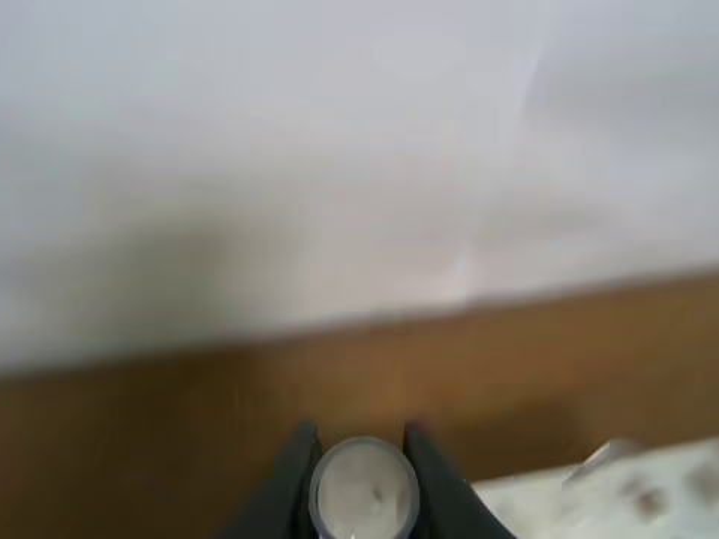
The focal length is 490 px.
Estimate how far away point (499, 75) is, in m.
0.216
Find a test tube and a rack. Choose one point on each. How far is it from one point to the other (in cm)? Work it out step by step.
Test tube: pixel (363, 487), depth ~ 6.8 cm
Rack: pixel (655, 479), depth ~ 20.2 cm
Offset in the image plane ~ 13.6 cm
Depth offset = 20.2 - 6.8 = 13.4 cm
Distance = sqrt(offset in the image plane**2 + depth offset**2) = sqrt(13.6**2 + 13.4**2) = 19.1 cm
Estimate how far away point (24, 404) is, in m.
0.293
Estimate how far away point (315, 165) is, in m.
0.231
